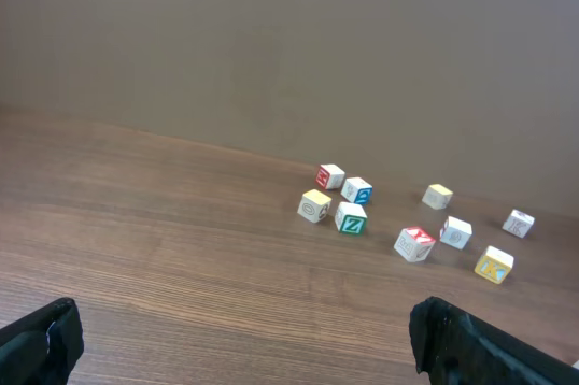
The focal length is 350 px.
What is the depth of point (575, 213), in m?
0.656
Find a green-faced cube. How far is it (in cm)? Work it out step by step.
Location: (351, 216)
Opposite edges: (335, 218), (366, 218)
Size in the image = 366 − 335 = 31 px
Real size ≈ 3.9 cm
Distance = focal length × real size ÷ size in the image = 350 × 3.9 ÷ 31 = 44.0 cm
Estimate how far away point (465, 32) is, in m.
0.517
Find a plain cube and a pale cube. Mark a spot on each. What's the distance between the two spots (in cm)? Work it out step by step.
Plain cube: pixel (314, 203), depth ≈ 46.0 cm
Pale cube: pixel (456, 230), depth ≈ 47.2 cm
Offset across the image ≈ 20.0 cm
Depth offset = 47.2 − 46.0 = 1.2 cm
Distance = √(offset across the image² + depth offset²) = √(20.0² + 1.2²) = 20.0 cm
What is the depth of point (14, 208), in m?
0.375
